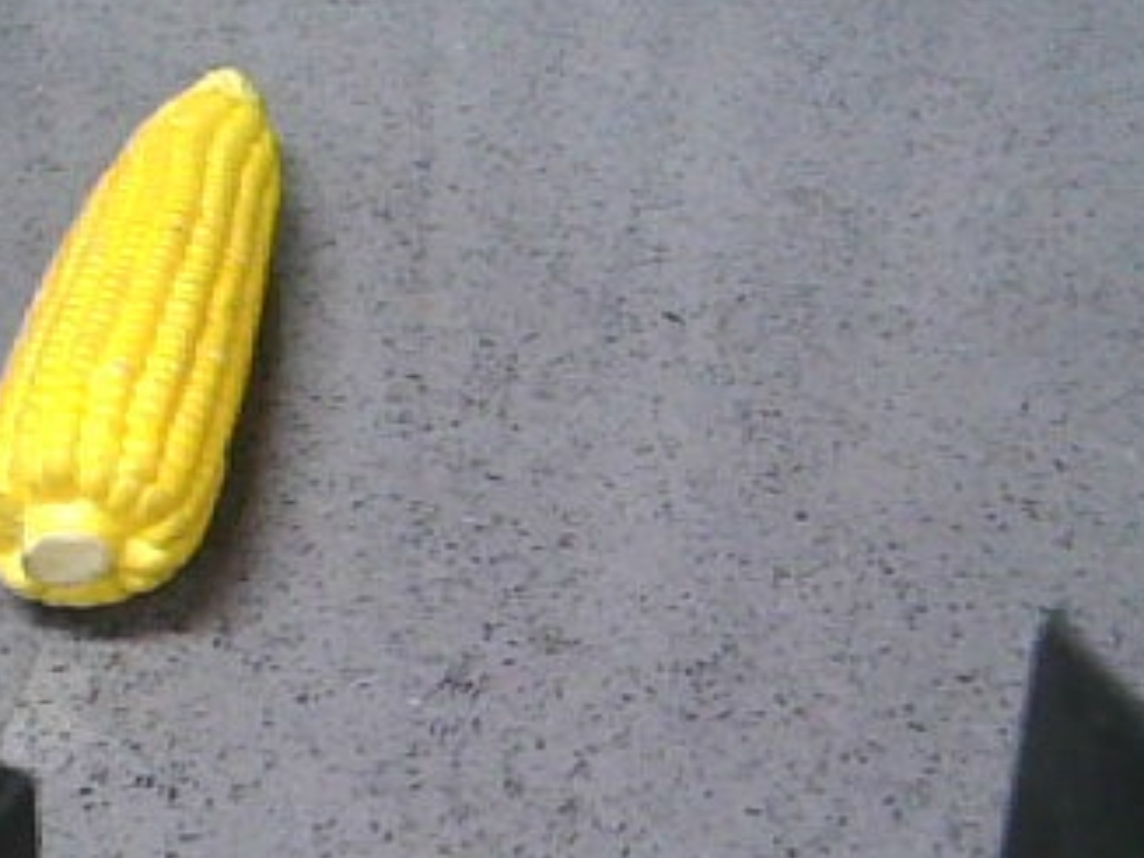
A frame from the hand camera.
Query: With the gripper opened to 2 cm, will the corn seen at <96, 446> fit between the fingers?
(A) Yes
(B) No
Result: B
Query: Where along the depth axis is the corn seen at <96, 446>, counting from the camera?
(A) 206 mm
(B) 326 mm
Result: B
